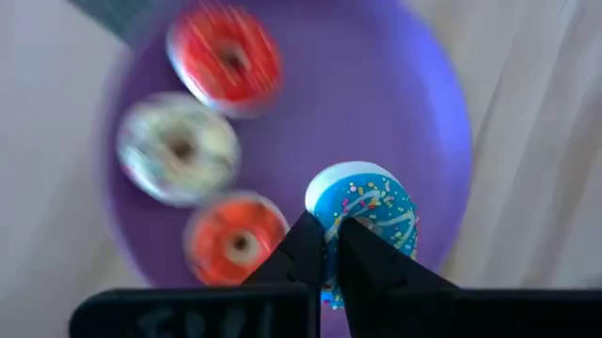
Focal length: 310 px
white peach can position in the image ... not in the image
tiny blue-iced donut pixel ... x=371, y=207
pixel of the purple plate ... x=413, y=84
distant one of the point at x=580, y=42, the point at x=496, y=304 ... the point at x=580, y=42
